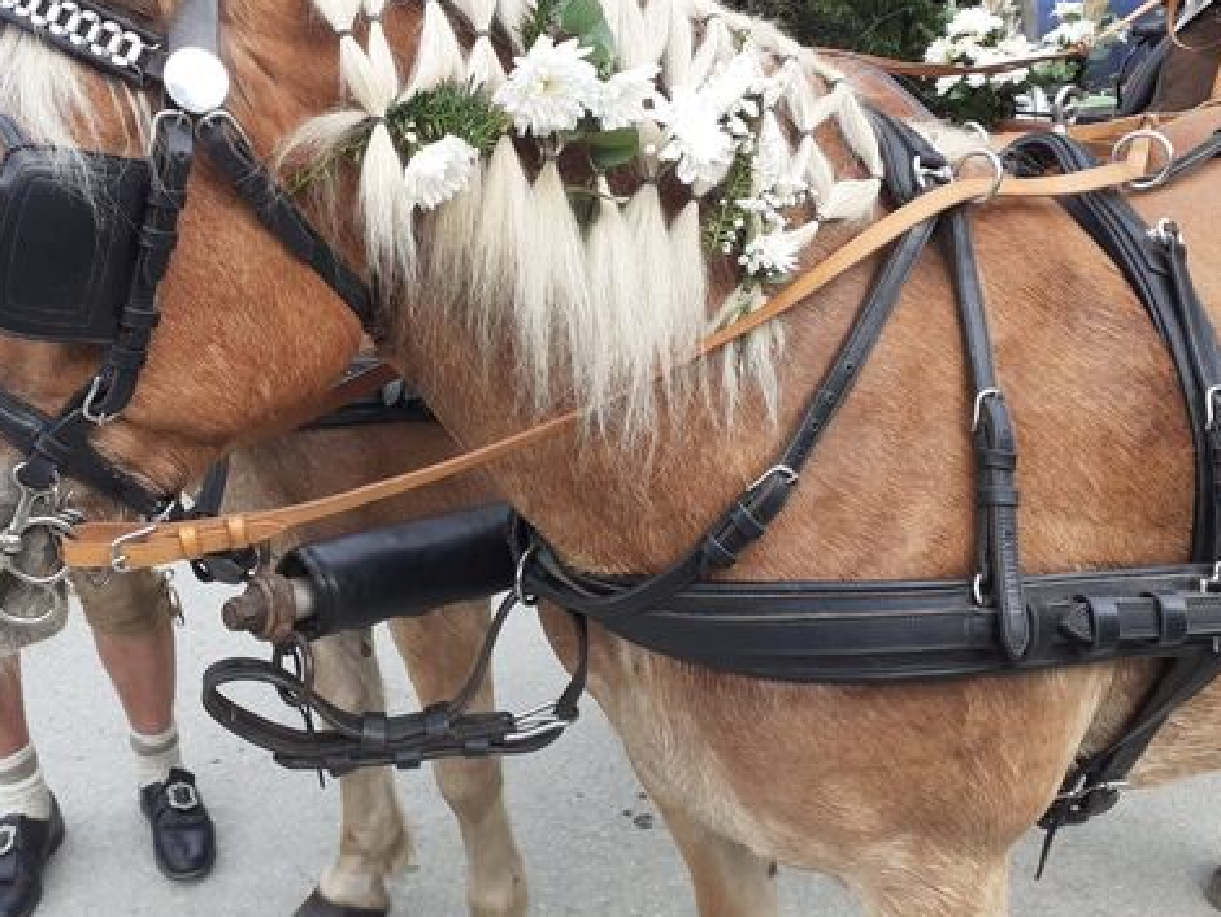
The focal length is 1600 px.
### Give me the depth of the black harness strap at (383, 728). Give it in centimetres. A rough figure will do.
157 centimetres

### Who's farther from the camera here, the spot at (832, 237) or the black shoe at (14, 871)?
The black shoe at (14, 871)

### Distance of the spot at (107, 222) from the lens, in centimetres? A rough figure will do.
119 centimetres

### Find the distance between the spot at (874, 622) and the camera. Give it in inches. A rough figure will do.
51 inches

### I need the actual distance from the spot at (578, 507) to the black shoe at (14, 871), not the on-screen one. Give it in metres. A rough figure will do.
1.45 metres

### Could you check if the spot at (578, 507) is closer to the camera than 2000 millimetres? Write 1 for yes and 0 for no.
1

